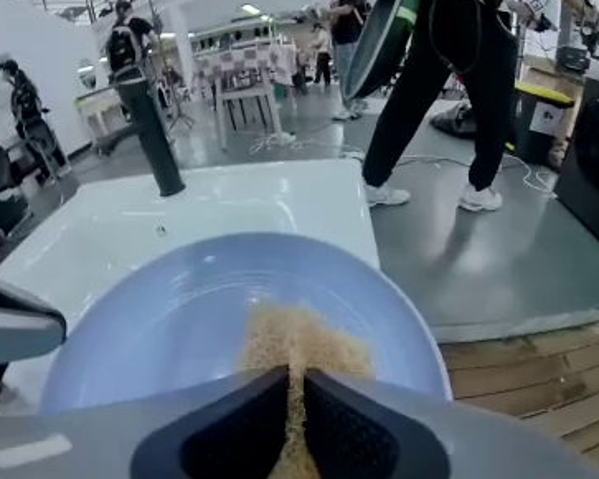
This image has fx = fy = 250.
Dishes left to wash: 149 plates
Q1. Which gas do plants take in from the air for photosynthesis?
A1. Plants take in carbon dioxide for photosynthesis.

Q2. What's the camera's distance to pixel 207,76, in centimeters?
A2. 153.3 centimeters

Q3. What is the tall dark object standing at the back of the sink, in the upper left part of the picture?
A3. A faucet

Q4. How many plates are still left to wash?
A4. There are 149 plates left to wash.

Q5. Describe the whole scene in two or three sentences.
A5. A gripper holds a tan, rough-textured scrubber over a light blue plate at a white sink with a dark faucet. Behind it is a busy indoor space with a grey floor, where several people stand around among furniture, cables and equipment. A table with a checkered cloth can be seen in the background.

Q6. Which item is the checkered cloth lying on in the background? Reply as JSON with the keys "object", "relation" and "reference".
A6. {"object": "checkered cloth", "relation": "on", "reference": "table"}

Q7. how far away is pixel 88,90 from the camera in this shot
Measure in centimeters.
A7. 331.6 centimeters

Q8. Looking at this photo, what's the depth of pixel 302,324, in centimeters?
A8. 12.2 centimeters

Q9. whats closer to the camera the sponge at pixel 297,337 or pixel 388,329
A9. the sponge at pixel 297,337

